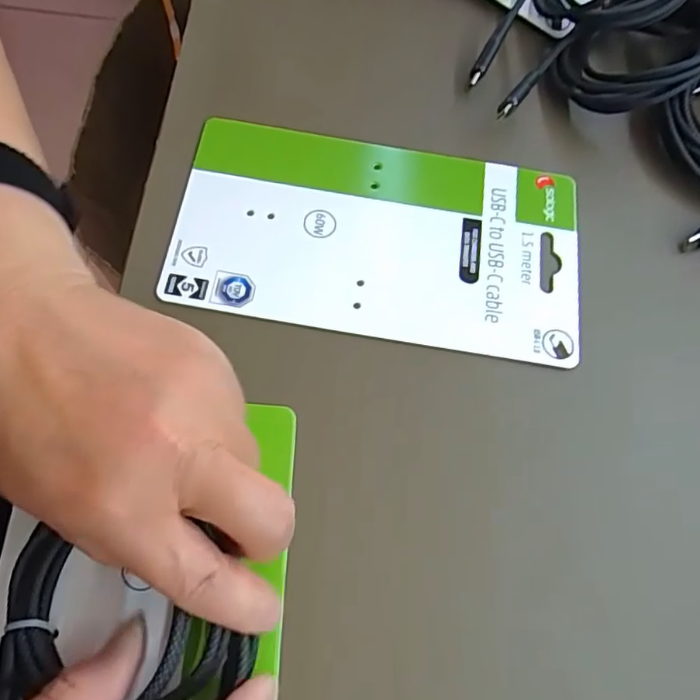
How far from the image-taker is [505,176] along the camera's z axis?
0.925ft

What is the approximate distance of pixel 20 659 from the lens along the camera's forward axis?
17.9cm

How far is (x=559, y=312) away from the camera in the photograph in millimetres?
256

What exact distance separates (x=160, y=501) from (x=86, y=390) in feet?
0.120

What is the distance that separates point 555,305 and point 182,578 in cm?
18.7

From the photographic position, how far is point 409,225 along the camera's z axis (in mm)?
268

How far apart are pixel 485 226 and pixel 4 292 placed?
7.80 inches

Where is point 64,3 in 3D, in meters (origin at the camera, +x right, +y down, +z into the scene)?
(-0.663, -0.805, 1.316)

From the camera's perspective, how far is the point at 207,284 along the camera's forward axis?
0.245 metres

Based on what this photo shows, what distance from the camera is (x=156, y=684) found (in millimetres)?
168

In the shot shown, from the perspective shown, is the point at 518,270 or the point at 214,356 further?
the point at 518,270

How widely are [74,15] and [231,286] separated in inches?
55.96

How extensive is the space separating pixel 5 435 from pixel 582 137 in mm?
294

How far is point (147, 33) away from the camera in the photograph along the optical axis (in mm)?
639

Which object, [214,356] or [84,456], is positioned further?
[214,356]

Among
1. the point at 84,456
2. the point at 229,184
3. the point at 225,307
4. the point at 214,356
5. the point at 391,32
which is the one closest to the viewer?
the point at 84,456

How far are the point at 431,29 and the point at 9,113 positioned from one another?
0.231 metres

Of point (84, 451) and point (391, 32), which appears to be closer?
point (84, 451)

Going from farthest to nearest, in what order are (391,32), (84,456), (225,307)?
(391,32) > (225,307) > (84,456)

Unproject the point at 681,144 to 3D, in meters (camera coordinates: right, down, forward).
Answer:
(0.159, -0.099, 0.288)

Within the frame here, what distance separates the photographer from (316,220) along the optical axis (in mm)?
263

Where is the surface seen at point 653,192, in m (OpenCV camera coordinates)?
(0.149, -0.078, 0.294)

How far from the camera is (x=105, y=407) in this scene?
0.512 ft
